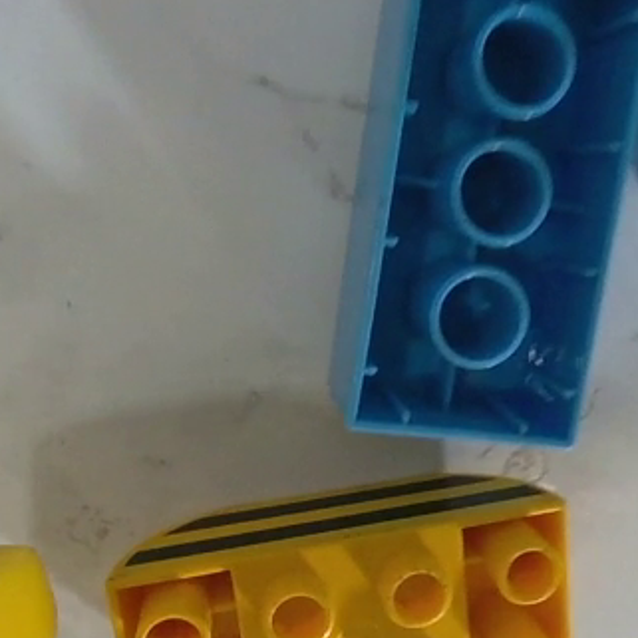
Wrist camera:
Spin the picture a full turn in its own plane. Which side of the yellow lego at [309, 623] is the blue brick at [515, 34] on then, right or left?
right
If you cut the photo in half but wanted to keep the blue brick at [515, 34], which half would you throw away, right or left?
left
If you slide a sheet of paper up over the printed photo from its bottom edge, which of the yellow lego at [309, 623] or the blue brick at [515, 34] gets hidden first?
the yellow lego
